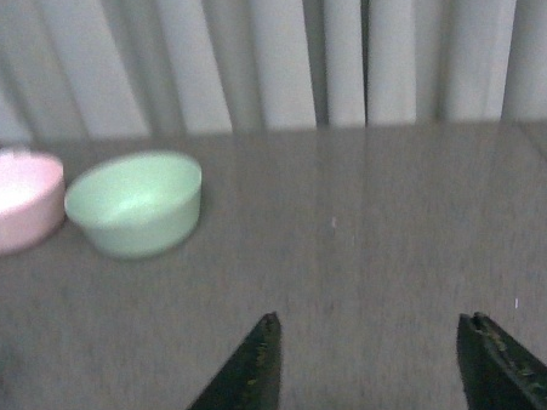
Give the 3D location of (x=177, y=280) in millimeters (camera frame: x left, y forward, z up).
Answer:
(77, 398, -62)

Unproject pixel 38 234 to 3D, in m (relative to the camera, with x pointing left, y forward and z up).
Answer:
(0.212, 0.455, -0.027)

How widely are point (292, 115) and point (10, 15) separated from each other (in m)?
0.345

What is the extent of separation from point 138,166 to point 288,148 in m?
0.177

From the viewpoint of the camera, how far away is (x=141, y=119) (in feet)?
2.127

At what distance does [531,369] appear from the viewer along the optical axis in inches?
2.92

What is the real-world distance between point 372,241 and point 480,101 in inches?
11.47

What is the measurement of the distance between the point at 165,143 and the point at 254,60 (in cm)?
15.4

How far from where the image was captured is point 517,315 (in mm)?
327

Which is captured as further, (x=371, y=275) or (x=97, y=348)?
(x=371, y=275)

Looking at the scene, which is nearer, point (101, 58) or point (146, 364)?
point (146, 364)

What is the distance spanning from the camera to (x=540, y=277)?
35.6 cm

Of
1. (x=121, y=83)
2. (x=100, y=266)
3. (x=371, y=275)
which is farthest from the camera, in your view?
(x=121, y=83)

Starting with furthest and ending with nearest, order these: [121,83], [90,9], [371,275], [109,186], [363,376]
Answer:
1. [121,83]
2. [90,9]
3. [109,186]
4. [371,275]
5. [363,376]

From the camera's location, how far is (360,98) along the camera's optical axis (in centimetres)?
60.0

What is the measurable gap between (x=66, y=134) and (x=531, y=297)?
60.0 centimetres

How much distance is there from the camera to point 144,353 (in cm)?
33.7

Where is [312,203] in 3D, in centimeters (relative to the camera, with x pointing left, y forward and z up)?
(-3.9, 47.6, 0.2)

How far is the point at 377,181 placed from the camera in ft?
1.644

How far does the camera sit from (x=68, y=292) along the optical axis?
399 millimetres

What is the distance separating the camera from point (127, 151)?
0.629 m

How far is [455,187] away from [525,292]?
0.158 m

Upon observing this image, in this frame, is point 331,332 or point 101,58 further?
point 101,58
